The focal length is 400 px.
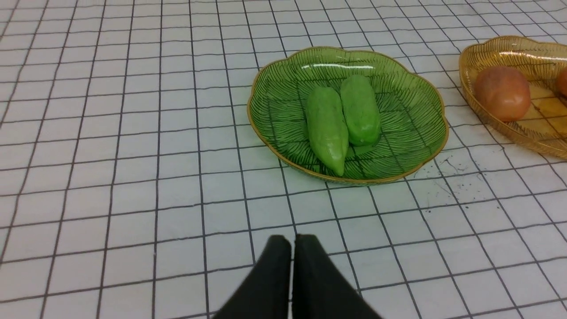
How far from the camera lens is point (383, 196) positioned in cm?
45.7

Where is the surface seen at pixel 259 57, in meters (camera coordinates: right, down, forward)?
(-0.040, -0.164, 0.617)

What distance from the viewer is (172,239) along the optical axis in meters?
0.407

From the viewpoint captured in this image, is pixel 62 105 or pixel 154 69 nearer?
pixel 62 105

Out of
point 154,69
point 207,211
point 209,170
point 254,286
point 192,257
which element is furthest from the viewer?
point 154,69

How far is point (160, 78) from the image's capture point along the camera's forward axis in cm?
57.0

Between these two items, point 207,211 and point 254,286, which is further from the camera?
point 207,211

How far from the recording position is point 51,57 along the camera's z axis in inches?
23.13

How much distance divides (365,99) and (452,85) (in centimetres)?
19.2

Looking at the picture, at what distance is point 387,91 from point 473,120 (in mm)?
122

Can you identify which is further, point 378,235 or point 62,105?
point 62,105

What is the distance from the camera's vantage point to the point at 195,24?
66.4cm

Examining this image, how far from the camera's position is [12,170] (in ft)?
1.484

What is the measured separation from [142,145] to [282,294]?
1.449 feet

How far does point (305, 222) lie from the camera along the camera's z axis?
0.429 metres

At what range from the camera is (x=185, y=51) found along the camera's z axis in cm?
61.4

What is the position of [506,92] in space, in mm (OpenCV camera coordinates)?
(279, -91, 507)

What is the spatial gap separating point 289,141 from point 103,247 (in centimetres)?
24.1

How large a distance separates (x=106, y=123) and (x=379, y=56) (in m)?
0.380

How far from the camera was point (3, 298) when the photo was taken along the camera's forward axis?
1.181 ft

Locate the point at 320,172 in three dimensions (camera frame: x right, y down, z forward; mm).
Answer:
(42, 9, 467)

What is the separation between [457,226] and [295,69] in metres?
0.296

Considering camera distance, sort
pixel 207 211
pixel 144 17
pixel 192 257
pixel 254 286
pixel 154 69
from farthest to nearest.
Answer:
pixel 144 17
pixel 154 69
pixel 207 211
pixel 192 257
pixel 254 286
